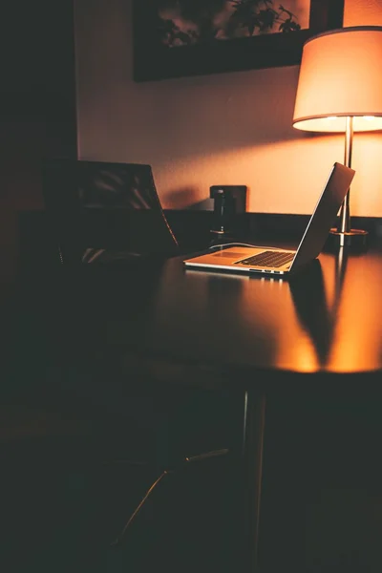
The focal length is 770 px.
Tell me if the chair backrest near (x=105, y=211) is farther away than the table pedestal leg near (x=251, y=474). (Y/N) Y.
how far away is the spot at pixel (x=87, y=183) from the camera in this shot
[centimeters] 200.0 cm.
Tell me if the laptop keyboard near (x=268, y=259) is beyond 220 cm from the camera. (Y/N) N.
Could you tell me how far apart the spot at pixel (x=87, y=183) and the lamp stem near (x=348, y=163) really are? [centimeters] 69.6 cm.
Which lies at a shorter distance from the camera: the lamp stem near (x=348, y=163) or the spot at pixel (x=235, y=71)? The lamp stem near (x=348, y=163).
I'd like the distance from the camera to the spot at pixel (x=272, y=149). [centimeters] 246.0 cm.
